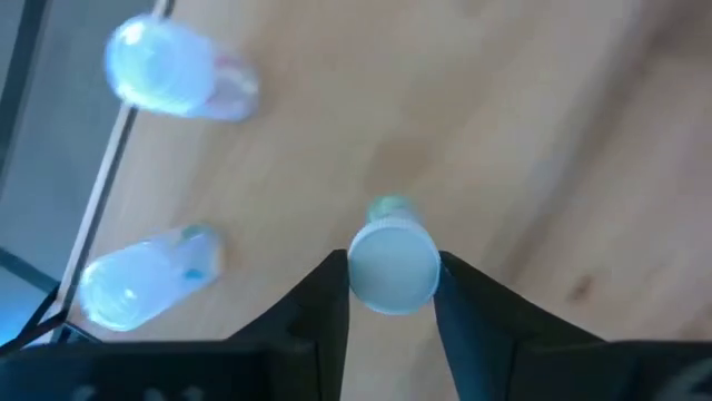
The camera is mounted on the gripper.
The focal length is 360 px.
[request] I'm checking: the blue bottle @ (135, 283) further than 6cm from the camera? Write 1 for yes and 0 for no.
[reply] 1
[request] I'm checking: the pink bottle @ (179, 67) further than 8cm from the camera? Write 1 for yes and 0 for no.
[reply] 1
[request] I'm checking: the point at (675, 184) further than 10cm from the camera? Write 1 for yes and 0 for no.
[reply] 1
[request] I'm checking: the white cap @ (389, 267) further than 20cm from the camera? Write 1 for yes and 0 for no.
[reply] 0
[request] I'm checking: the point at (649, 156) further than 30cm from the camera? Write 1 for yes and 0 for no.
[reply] 0
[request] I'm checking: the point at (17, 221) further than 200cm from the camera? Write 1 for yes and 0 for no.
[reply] 0
